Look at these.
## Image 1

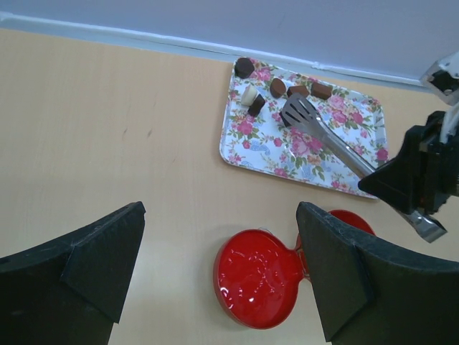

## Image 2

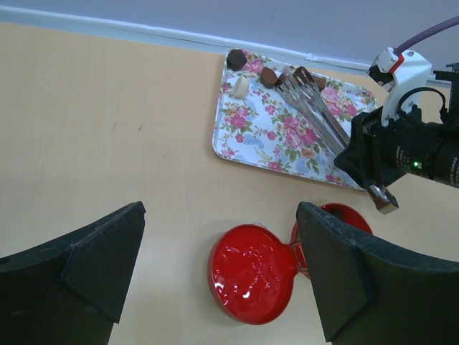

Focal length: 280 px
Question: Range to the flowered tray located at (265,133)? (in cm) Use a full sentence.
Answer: The distance from the camera to the flowered tray located at (265,133) comes out to 44.0 cm.

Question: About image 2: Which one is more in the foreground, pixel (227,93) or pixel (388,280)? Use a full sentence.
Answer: Of pixel (388,280) and pixel (227,93), the one nearer the lens is pixel (388,280).

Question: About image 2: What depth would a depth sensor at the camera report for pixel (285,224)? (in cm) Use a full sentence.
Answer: Pixel (285,224) has a depth from the camera of 39.6 cm.

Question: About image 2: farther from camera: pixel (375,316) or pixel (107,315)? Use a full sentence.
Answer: Of pixel (375,316) and pixel (107,315), the more distant from the viewpoint is pixel (107,315).

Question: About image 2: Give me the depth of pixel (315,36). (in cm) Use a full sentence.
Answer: From the lens, pixel (315,36) is about 50.9 cm away.

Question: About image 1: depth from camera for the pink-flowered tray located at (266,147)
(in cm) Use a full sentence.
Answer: The depth of the pink-flowered tray located at (266,147) is 43.8 cm.

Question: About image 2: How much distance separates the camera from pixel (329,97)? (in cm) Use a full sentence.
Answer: The camera sees pixel (329,97) at a depth of 51.0 cm.

